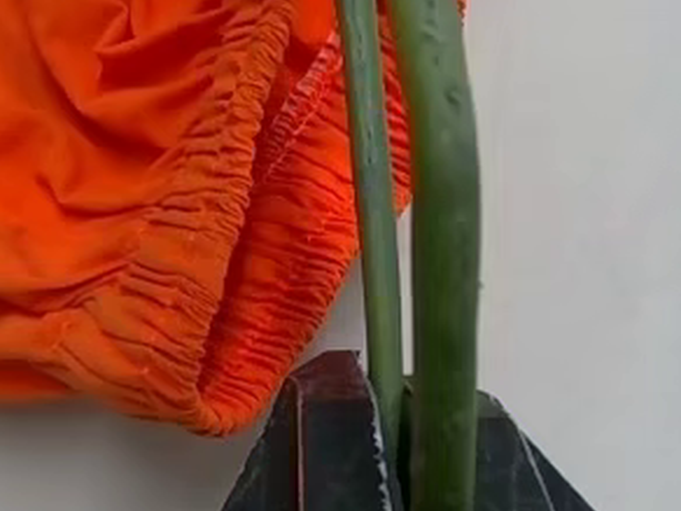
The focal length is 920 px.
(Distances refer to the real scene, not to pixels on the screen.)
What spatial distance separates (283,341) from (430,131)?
70 millimetres

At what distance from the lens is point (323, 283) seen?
0.127m

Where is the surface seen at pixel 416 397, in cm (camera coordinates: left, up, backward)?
(-0.5, -1.0, -6.3)

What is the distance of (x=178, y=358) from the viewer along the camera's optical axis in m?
0.111

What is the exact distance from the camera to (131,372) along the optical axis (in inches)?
4.37

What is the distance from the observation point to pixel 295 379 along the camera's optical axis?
7.9 cm

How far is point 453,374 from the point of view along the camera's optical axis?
6.2 centimetres

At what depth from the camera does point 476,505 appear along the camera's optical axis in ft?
0.216

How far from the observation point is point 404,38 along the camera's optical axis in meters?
0.062

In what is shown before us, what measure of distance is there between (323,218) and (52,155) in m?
0.049

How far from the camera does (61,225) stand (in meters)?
0.143

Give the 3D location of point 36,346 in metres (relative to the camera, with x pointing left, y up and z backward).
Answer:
(0.039, -0.012, -0.117)

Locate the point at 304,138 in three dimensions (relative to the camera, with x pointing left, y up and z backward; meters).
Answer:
(0.005, 0.016, -0.131)

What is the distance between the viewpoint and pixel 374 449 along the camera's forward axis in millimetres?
70
